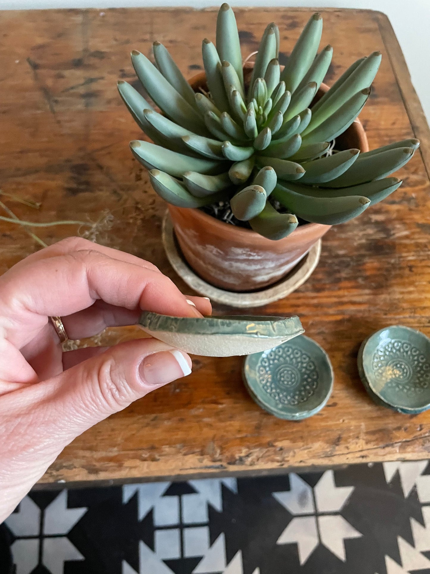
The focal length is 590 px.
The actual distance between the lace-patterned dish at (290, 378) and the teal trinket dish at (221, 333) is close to 171 millimetres.
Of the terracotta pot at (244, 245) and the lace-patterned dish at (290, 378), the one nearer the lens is the terracotta pot.
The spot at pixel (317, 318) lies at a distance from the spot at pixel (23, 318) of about 187 millimetres.
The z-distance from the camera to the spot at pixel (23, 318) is 317 millimetres.
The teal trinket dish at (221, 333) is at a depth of 229 millimetres.
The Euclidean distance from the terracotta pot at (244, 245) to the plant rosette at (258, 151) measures 51 millimetres.
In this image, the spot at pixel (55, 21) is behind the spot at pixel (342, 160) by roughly 189 millimetres.
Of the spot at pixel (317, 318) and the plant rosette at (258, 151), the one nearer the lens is the plant rosette at (258, 151).
